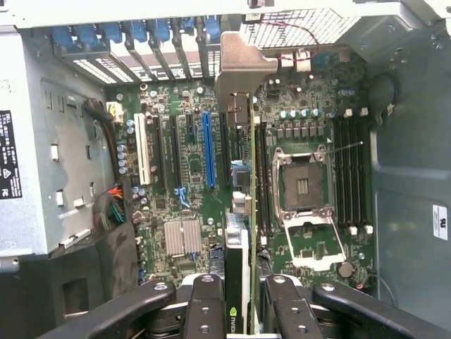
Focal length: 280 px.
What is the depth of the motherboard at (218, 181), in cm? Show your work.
True size ≈ 30.3 cm
Edge pixels: (133, 191), (369, 165)
Apparent size = √((369 − 133)² + (191 − 165)²) = 237 px
Distance = focal length × true size ÷ apparent size = 280 × 30.3 ÷ 237 = 35.8 cm
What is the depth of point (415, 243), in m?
0.29
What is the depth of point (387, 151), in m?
0.33
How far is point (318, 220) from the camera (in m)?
0.35
